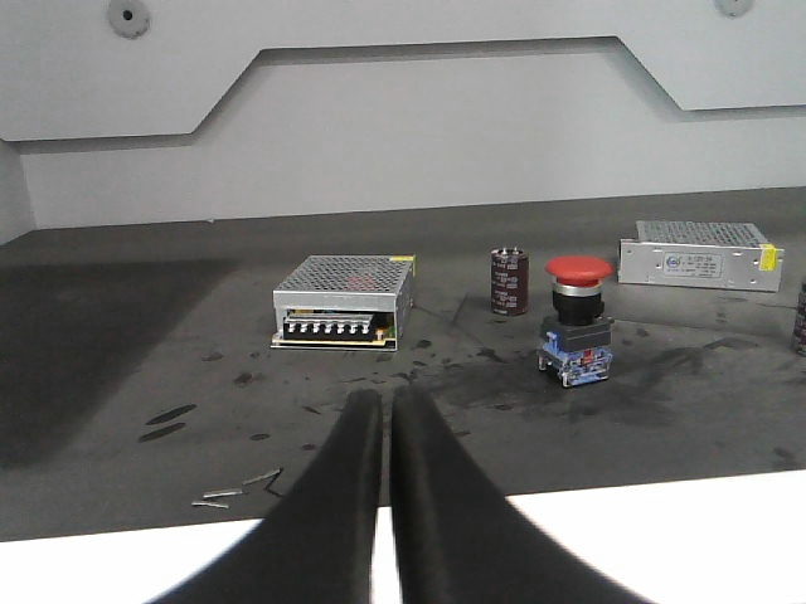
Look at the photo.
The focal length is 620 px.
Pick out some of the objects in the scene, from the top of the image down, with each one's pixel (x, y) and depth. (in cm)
1. silver metal power supply: [727, 256]; 54.8 cm
2. dark soda can: [510, 266]; 50.5 cm
3. red emergency stop button: [573, 271]; 38.1 cm
4. silver metal power supply: [340, 302]; 46.6 cm

